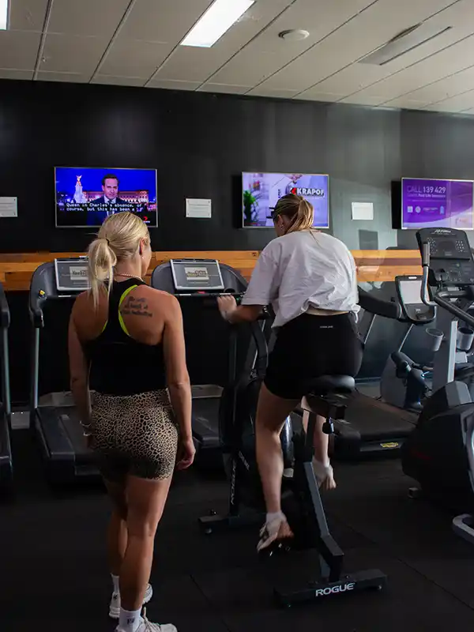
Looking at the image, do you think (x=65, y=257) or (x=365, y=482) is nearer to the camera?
(x=365, y=482)

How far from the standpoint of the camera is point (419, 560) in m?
3.07

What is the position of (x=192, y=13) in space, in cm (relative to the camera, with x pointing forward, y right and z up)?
(436, -30, 200)

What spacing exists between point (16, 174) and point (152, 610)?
173 inches

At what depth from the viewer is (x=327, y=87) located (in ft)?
20.5

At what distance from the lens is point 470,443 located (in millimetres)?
3264

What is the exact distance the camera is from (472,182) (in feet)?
24.5

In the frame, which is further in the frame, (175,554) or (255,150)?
(255,150)

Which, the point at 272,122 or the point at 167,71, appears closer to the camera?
the point at 167,71

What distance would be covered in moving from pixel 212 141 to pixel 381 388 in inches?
113

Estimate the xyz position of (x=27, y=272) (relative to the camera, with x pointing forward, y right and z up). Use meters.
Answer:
(5.89, -1.88, 0.39)

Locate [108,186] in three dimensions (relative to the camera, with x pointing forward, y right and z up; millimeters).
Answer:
(6113, -1193, 1207)

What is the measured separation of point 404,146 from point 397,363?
2791 mm

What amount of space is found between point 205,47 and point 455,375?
3.16 m

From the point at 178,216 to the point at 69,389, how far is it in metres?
1.94

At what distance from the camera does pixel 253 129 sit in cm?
662

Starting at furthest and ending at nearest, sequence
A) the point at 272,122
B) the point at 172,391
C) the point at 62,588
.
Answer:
the point at 272,122
the point at 62,588
the point at 172,391

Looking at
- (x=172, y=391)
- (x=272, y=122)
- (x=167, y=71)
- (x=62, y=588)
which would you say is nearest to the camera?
(x=172, y=391)

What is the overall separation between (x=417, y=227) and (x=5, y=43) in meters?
4.49

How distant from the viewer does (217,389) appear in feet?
19.3

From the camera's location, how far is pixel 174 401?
2146 millimetres

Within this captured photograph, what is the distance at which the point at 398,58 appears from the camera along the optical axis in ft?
17.6

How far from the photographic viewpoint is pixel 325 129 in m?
6.87
